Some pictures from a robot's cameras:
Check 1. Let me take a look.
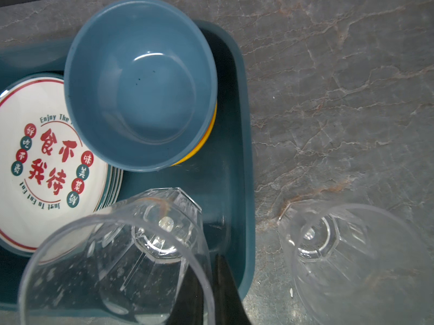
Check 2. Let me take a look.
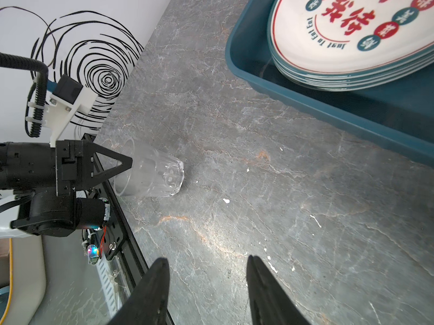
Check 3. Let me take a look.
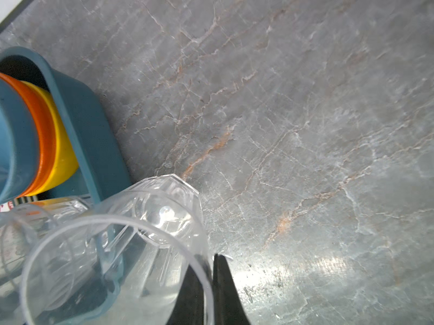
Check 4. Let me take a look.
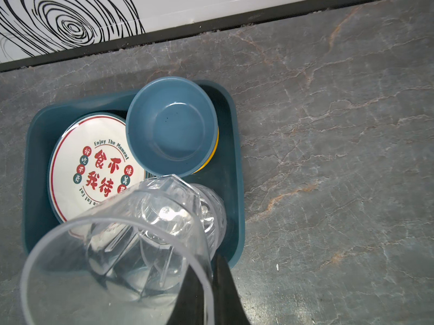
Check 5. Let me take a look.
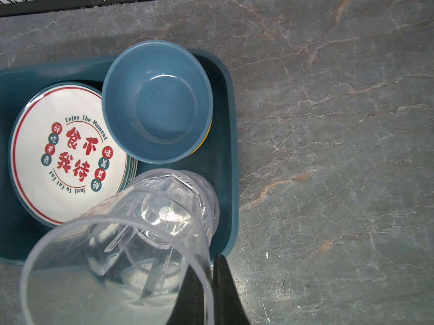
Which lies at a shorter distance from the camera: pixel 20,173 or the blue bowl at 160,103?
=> blue bowl at 160,103
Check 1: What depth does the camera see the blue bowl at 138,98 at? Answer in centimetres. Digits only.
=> 16.7
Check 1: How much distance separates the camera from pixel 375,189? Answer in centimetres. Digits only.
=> 21.1
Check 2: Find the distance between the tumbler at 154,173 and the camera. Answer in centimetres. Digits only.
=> 28.6
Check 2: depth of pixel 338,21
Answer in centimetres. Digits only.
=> 22.3
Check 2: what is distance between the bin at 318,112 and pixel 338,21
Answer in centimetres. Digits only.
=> 13.2
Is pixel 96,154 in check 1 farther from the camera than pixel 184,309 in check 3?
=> yes
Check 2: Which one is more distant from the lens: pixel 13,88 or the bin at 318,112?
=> pixel 13,88
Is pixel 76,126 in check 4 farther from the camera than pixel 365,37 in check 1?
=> yes
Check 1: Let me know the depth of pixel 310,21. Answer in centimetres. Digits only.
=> 22.6
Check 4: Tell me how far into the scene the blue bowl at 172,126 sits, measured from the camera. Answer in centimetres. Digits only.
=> 25.8
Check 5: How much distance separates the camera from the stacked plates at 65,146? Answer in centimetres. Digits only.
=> 26.9
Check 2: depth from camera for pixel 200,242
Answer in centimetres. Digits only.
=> 28.4
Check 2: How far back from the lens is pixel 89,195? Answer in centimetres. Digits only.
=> 46.1
